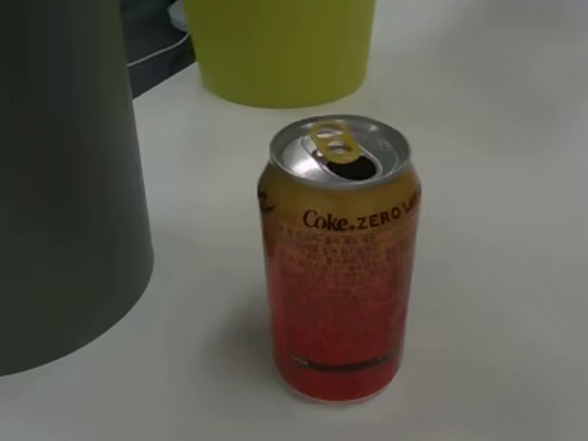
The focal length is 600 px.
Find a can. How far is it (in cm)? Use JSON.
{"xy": [340, 219], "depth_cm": 22.1}
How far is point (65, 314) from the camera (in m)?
0.30
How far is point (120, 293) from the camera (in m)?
0.33
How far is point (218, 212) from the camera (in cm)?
41.8
